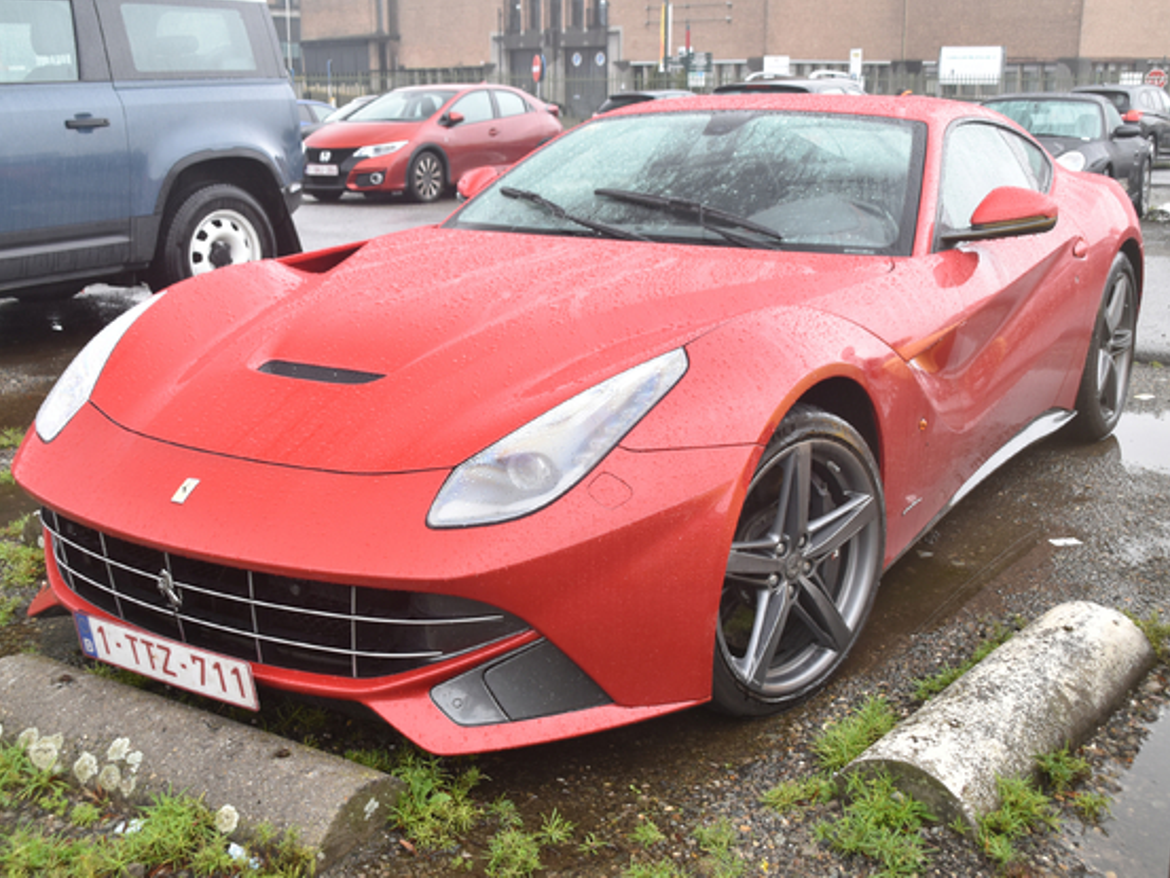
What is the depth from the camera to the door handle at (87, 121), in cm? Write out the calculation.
Opposite edges: (64, 122), (110, 122)
Physical span parallel to the image plane ≈ 24.9 cm
Span in pixels = 110 - 64 = 46 px
Focal length ≈ 1160 px
Depth = focal length · physical span / span in pixels = 1160 · 24.9 / 46 = 627.9 cm
